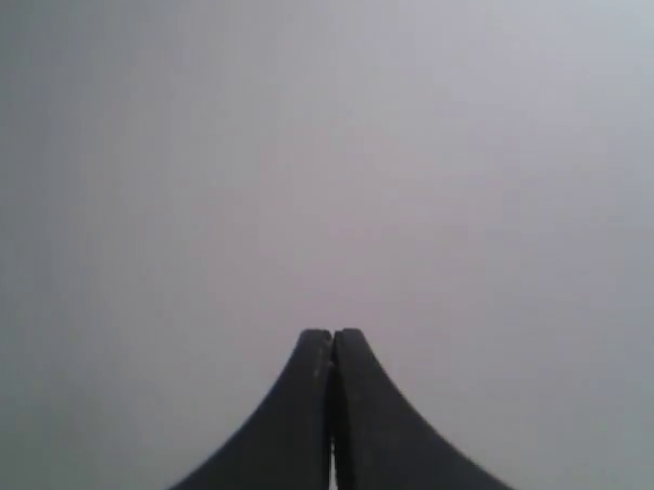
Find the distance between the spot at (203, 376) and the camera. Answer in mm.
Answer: 432 mm from the camera.
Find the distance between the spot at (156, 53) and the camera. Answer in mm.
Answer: 439 mm from the camera.
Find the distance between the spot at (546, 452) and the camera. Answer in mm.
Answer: 414 mm from the camera.
